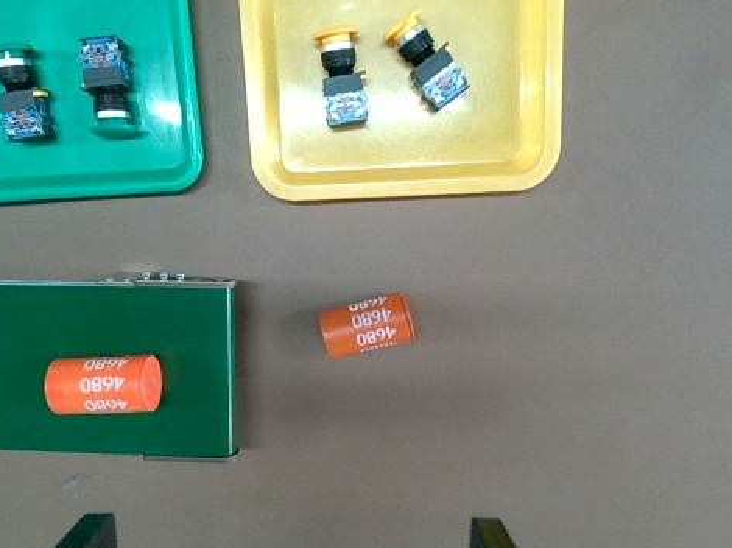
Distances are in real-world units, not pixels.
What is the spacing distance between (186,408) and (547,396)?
33.9 centimetres

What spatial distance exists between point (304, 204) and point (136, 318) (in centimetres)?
17.8

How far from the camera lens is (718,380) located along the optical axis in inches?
23.10

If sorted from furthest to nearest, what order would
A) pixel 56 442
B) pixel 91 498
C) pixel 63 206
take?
pixel 91 498, pixel 63 206, pixel 56 442

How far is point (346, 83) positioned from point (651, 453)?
1.501 feet

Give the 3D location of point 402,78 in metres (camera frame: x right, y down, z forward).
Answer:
(0.031, -0.170, 0.541)

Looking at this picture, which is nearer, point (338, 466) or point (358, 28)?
point (358, 28)

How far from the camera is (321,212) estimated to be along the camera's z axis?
554 millimetres

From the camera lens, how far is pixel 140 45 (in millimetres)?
530

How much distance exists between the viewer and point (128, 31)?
1.734 feet

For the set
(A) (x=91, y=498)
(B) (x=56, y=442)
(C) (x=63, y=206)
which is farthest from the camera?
(A) (x=91, y=498)

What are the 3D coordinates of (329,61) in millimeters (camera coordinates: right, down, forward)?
(-31, -177, 513)

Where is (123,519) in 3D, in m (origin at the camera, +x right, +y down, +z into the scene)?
(-0.249, 0.252, 0.591)

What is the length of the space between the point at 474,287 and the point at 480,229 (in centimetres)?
5.4

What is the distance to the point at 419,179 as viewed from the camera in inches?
21.12

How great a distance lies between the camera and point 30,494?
0.584m

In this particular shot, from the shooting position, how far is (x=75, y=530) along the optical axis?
0.429 ft

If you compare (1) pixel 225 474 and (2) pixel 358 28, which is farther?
(1) pixel 225 474

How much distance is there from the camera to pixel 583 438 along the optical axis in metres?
0.591

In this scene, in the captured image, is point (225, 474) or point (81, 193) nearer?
point (81, 193)

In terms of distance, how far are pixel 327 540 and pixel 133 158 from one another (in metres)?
0.420

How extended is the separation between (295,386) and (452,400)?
0.153 metres

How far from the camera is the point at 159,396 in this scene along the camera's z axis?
497 millimetres
